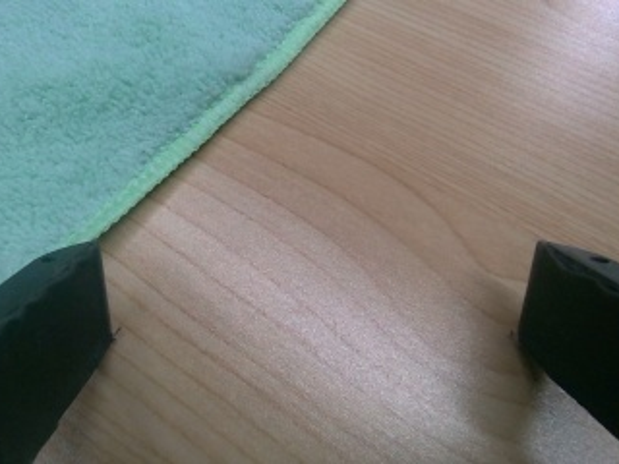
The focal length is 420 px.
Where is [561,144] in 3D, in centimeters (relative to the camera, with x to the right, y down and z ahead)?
(7.2, -2.5, 12.5)

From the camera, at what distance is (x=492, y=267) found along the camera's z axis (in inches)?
4.21

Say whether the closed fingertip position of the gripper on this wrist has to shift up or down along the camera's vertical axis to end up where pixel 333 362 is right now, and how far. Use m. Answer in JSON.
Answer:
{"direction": "down", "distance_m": 0.023}

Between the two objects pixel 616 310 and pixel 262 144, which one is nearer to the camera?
pixel 616 310

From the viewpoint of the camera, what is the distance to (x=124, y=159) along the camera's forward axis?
0.113 meters

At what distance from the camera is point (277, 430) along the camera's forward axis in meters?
0.087

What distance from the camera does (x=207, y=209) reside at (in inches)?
4.27

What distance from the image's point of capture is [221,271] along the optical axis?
0.101 metres

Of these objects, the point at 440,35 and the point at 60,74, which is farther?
the point at 440,35

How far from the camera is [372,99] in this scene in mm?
129

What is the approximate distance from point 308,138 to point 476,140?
48mm

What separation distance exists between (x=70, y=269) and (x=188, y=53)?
0.087 m

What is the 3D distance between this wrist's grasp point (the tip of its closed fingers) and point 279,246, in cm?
1.1

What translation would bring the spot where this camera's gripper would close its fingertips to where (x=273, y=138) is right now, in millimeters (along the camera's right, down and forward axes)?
(-10, -33, 8)

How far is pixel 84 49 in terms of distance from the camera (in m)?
0.127

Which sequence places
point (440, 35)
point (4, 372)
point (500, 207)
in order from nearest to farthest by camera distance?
point (4, 372) → point (500, 207) → point (440, 35)

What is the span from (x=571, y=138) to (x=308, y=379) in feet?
0.335

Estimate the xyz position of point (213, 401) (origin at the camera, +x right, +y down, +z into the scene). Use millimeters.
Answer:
(-21, 36, 88)

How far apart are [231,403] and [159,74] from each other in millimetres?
96

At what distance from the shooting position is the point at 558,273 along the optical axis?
77 mm

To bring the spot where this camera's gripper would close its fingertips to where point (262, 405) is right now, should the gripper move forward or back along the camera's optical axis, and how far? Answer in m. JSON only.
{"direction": "back", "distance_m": 0.024}

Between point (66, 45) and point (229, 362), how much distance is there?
0.113 metres

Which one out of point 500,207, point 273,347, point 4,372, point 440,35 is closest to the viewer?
point 4,372

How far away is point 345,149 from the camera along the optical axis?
12.0cm

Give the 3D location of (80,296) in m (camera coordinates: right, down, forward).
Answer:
(-0.040, 0.011, 0.071)

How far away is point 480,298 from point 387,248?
24 mm

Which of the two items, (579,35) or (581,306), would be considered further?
(579,35)
